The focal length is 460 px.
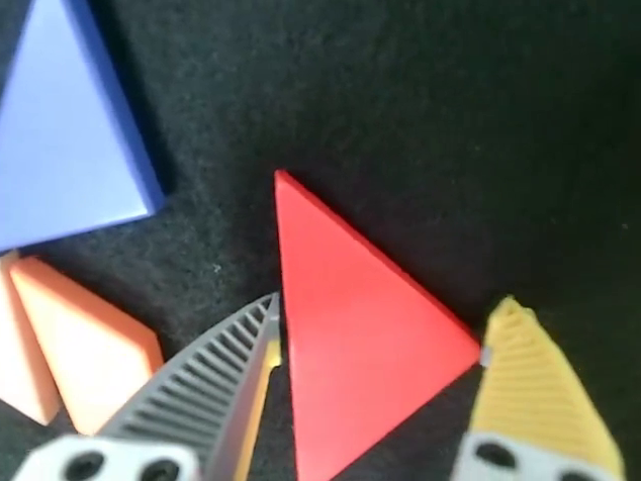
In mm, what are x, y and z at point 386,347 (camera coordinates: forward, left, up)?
(111, -16, -25)

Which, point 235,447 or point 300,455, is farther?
point 300,455

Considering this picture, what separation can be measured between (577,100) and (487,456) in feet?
0.22

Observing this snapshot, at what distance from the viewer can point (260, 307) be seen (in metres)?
0.11

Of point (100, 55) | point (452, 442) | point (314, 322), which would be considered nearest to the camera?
point (100, 55)

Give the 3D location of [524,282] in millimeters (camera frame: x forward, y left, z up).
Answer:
(107, -47, -10)

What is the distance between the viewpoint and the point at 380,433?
4.89 inches

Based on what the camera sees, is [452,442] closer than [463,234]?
No

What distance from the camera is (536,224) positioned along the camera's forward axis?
0.10 metres

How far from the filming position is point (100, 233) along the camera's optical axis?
102mm

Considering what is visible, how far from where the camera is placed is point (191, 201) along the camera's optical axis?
9.8 cm

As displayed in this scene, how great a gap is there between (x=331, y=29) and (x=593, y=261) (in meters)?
0.08

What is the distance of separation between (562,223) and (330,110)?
0.06 metres

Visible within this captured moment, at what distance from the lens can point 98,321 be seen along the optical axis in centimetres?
10.4

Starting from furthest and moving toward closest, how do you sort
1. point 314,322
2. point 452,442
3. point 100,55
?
point 452,442
point 314,322
point 100,55

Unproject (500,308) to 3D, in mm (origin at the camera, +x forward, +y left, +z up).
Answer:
(110, -42, -16)

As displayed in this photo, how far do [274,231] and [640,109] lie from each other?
0.08 metres

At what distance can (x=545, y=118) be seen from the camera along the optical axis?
0.301 ft

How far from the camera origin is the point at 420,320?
0.354 feet

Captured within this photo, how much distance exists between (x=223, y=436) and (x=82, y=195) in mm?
54

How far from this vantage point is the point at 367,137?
9.3cm

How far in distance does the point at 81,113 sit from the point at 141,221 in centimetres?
2.6

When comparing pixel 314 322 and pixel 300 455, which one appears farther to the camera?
pixel 300 455
